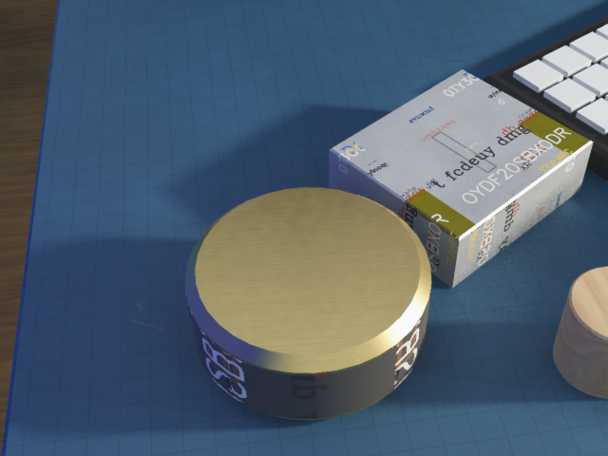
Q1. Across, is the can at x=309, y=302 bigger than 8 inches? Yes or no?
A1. No

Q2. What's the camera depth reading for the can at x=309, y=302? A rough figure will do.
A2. 11 inches

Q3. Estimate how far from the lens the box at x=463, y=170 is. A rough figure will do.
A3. 13 inches

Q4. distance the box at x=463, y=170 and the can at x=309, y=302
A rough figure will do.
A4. 4 inches

